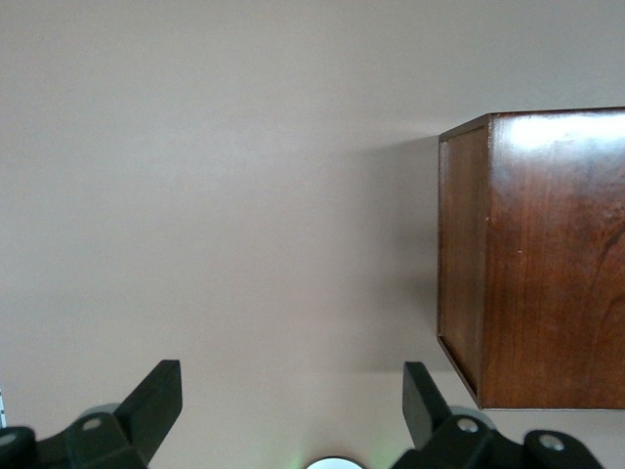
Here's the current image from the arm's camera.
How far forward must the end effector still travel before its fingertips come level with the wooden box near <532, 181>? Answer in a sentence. Counting only the direction the gripper points, the wooden box near <532, 181> is ahead of the jaw tips by 25 cm.
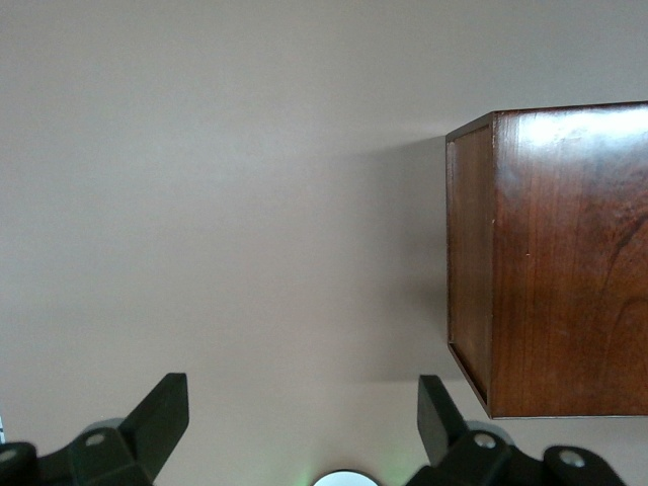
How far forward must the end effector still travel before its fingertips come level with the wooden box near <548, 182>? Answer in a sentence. Counting only the direction the gripper points, the wooden box near <548, 182> is ahead of the jaw tips by 25 cm.
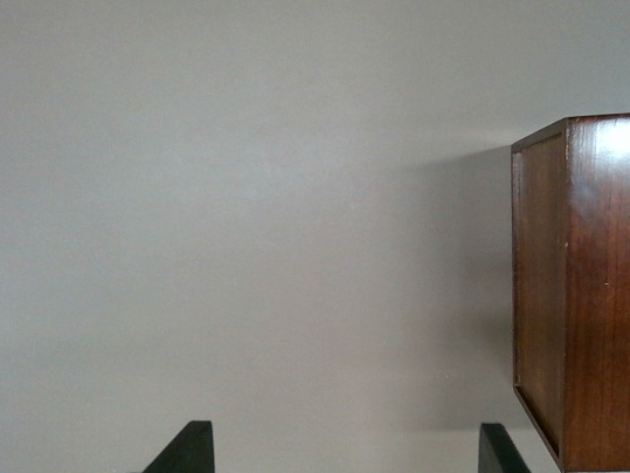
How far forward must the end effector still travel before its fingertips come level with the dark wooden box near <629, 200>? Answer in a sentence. Counting only the direction the gripper points, the dark wooden box near <629, 200> is ahead of the jaw tips by 25 cm.
